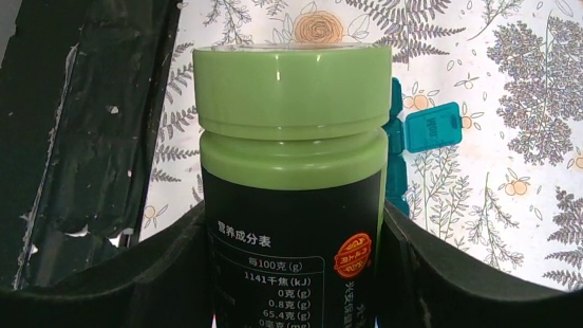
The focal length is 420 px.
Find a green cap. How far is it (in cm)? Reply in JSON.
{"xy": [284, 92], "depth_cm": 8.4}
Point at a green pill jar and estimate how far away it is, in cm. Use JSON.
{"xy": [294, 114], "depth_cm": 8.6}
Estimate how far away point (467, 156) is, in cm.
30.6
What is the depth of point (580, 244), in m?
0.289
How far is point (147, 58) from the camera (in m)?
0.327
